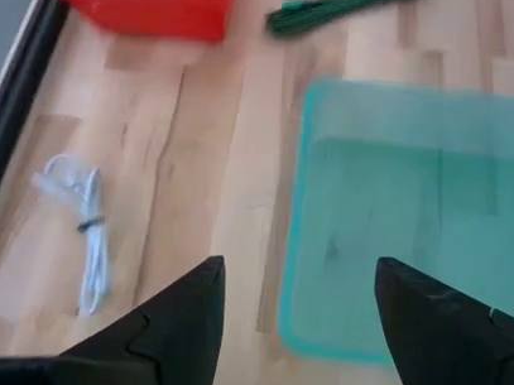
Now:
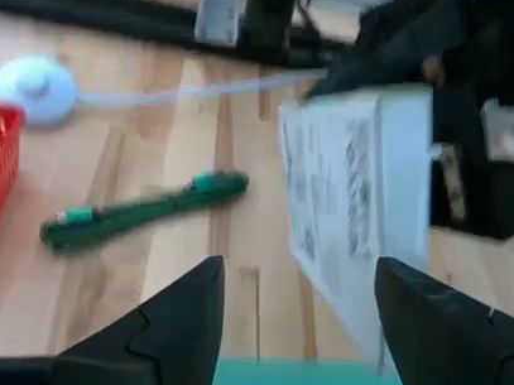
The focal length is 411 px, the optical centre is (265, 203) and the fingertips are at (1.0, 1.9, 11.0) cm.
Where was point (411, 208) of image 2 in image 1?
out of view
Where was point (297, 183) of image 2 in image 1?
out of view
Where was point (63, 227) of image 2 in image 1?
[281, 15]
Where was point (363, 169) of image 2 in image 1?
out of view
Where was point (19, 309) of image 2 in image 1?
[257, 78]
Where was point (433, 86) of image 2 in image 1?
out of view
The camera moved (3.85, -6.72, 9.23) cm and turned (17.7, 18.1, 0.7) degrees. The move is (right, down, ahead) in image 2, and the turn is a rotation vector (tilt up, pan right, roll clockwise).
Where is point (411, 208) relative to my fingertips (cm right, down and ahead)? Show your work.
In image 1: out of view, so can't triangulate
Depth by eye ≈ 11.4 cm
Right of the camera = (x - centre x) · depth / focal length = (411 - 265) · 11.4 / 411 = 4.0 cm
Down from the camera = (y - centre y) · depth / focal length = (208 - 203) · 11.4 / 411 = 0.1 cm
From the fingertips = (right, down, depth) - fingertips = (4.0, 0.1, 11.4) - (1.0, 1.9, 11.0) = (3.0, -1.8, 0.4) cm
Between the fingers? maybe
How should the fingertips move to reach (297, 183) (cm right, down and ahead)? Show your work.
In image 1: out of view, so can't triangulate
Depth by eye ≈ 18.0 cm
Right of the camera = (x - centre x) · depth / focal length = (297 - 265) · 18.0 / 411 = 1.4 cm
Down from the camera = (y - centre y) · depth / focal length = (183 - 203) · 18.0 / 411 = -0.9 cm
From the fingertips = (right, down, depth) - fingertips = (1.4, -0.9, 18.0) - (1.0, 1.9, 11.0) = (0.4, -2.8, 7.0) cm
Between the fingers? no
